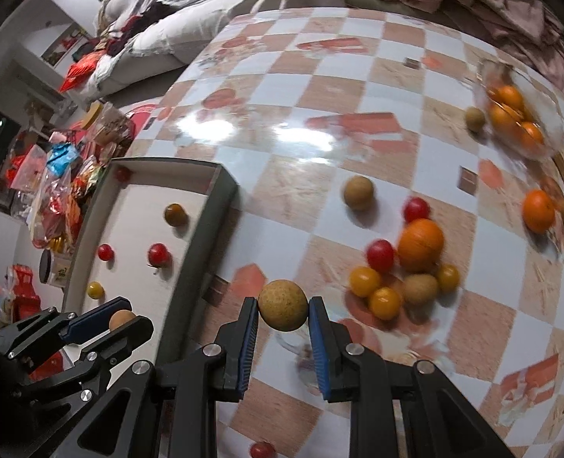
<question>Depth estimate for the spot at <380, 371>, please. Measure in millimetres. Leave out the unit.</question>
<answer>63</answer>
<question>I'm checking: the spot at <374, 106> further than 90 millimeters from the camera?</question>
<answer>Yep</answer>
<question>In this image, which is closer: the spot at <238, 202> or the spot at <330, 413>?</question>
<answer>spot at <330, 413></answer>
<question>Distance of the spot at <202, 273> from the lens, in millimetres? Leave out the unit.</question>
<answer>203</answer>
